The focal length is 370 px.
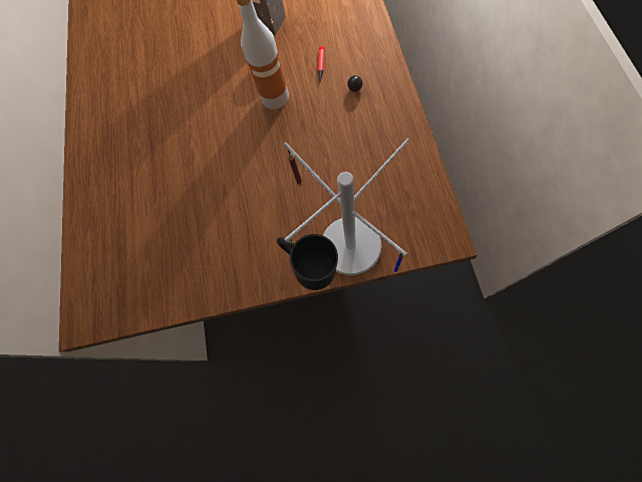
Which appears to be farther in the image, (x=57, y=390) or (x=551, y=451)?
(x=57, y=390)

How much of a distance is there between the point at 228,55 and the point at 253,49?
30.7 cm

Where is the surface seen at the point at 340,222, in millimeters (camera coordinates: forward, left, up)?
(858, -45, 43)

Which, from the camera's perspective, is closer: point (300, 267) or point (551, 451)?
point (300, 267)

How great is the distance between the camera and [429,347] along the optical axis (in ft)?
5.176

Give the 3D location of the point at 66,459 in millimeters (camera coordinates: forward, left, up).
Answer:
(1584, 1085, -931)

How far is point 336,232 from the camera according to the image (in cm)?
85.1

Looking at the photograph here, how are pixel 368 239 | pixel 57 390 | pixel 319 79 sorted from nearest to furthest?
1. pixel 368 239
2. pixel 319 79
3. pixel 57 390

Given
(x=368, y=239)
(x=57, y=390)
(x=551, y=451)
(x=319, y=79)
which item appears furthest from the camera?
(x=57, y=390)

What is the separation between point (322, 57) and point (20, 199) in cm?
81.3

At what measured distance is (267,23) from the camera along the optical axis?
104.6 centimetres

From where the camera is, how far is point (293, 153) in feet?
2.073

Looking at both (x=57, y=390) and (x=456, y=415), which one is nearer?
(x=456, y=415)

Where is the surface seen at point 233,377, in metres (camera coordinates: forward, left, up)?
(1.622, 0.383, -0.594)

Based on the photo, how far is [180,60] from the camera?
1.084 m

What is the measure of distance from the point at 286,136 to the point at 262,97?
0.389ft

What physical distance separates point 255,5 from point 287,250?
0.759 m

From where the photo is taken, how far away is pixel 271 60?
0.851 m

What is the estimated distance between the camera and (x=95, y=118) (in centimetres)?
104.7

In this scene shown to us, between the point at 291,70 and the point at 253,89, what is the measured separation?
0.119 meters

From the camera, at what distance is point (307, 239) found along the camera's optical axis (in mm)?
581

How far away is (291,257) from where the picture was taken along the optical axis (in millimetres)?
558

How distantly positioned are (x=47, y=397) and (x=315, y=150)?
1.703 meters
